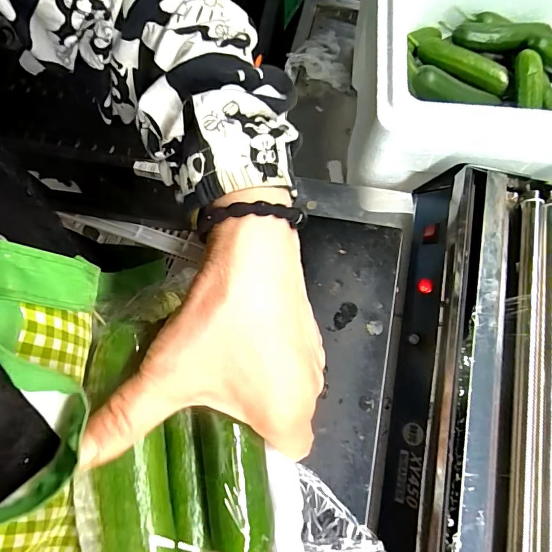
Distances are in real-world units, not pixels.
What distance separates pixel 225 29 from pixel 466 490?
0.33 meters

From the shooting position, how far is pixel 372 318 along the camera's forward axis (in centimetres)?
35.6

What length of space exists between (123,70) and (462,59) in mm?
444

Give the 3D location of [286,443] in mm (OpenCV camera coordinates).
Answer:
(5, 84, 197)

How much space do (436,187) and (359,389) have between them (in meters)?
0.21

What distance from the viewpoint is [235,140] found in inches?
7.23

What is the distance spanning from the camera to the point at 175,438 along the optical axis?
21.1 centimetres

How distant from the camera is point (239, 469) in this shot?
0.19 m

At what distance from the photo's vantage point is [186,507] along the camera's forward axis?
20.0 cm

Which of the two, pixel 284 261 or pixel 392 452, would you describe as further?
pixel 392 452

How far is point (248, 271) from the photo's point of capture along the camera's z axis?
173 mm

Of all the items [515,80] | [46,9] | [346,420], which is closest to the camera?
[46,9]

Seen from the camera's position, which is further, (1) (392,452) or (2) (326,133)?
(2) (326,133)

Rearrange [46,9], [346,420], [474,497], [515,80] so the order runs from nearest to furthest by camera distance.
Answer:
1. [46,9]
2. [474,497]
3. [346,420]
4. [515,80]

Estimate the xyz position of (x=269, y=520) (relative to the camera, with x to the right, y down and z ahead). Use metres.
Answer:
(-0.003, 0.121, 0.195)

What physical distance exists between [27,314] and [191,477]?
4.53 inches

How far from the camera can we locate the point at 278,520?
20.1 centimetres

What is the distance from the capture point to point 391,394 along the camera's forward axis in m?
0.35

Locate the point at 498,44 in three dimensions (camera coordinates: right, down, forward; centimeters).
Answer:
(27.2, -28.4, 48.3)

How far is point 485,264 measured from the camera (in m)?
0.31

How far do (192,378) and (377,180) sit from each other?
313 millimetres

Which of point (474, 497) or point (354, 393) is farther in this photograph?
point (354, 393)
